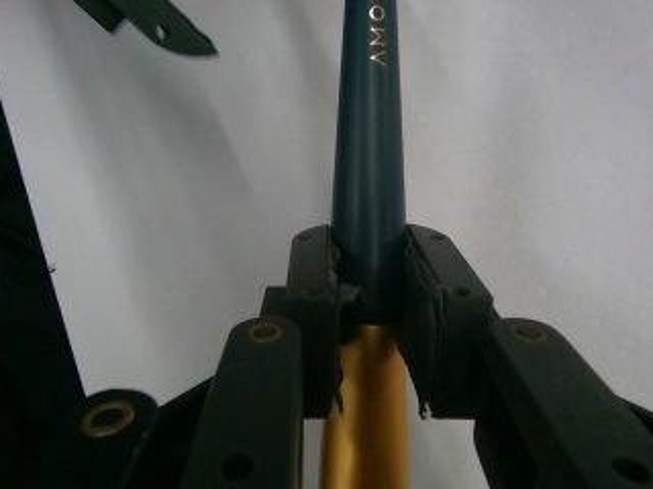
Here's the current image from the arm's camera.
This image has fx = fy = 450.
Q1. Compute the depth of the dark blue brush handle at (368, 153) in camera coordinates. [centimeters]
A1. The depth is 8.6 cm.

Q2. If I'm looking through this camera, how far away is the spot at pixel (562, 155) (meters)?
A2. Its depth is about 0.149 m.

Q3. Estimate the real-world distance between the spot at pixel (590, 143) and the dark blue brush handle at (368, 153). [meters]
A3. About 0.102 m.

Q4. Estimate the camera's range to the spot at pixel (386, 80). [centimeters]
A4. It's 8.9 cm away.

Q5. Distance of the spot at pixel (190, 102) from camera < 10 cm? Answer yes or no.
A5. no

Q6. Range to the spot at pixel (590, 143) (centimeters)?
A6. Somewhere near 14.7 cm.

